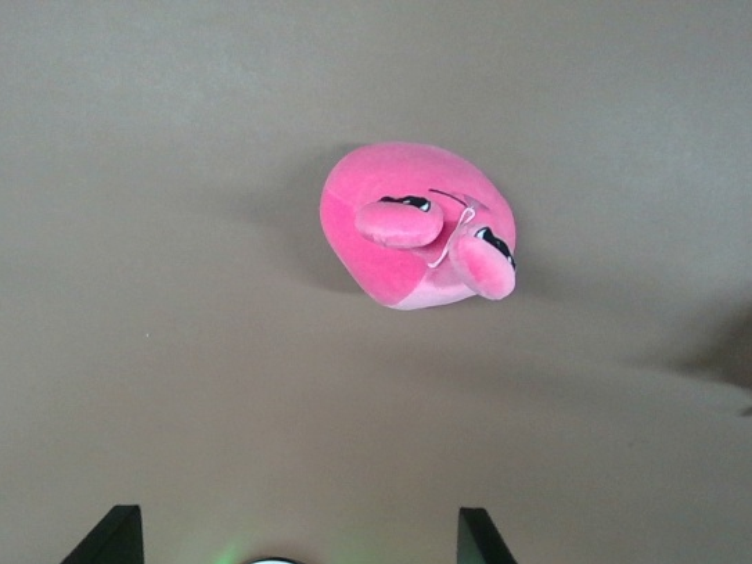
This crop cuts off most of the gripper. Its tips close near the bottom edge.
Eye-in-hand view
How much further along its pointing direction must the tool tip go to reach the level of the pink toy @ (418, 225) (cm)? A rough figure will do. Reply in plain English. Depth-wise, along the approach, the pink toy @ (418, 225) lies in front of the fingers by 21cm.
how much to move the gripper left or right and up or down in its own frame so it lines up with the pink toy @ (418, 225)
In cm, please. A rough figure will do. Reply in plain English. In the end effector's frame, pointing the fingers straight at the pink toy @ (418, 225) calls for a shift of 7cm right and 12cm up.
